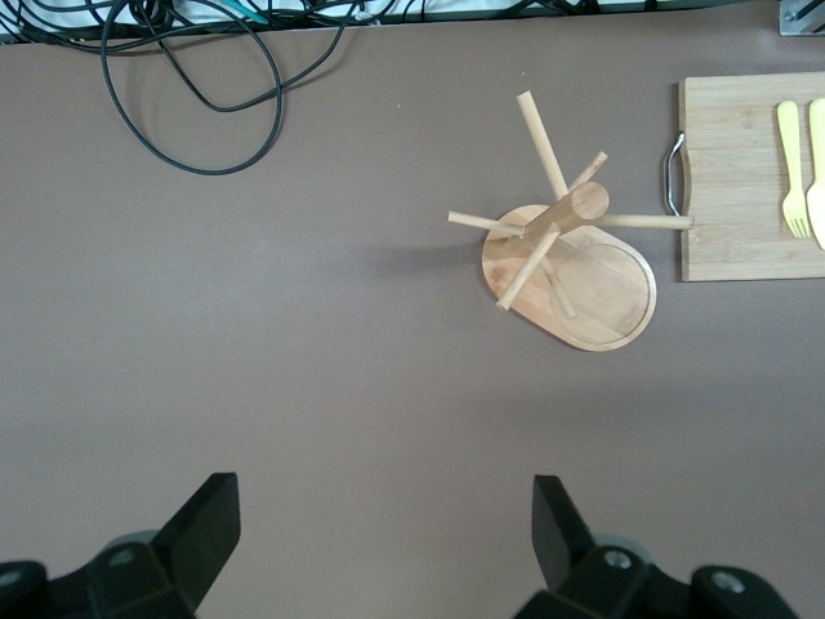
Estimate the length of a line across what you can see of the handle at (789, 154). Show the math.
Physical size ~ 10.3 cm
Opposite edges: (787, 101), (791, 190)
Size in the image = sqrt((791 - 787)**2 + (190 - 101)**2) = 89 px
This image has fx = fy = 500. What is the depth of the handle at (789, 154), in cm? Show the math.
Distance from the camera = focal length * physical size / size in the image = 500 * 10.3 / 89 = 57.9 cm
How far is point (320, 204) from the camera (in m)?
0.612
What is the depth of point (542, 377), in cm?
61.2
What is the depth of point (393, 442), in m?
0.618
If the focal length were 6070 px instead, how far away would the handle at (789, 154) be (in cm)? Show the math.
Distance from the camera = focal length * physical size / size in the image = 6070 * 10.3 / 89 = 702.5 cm
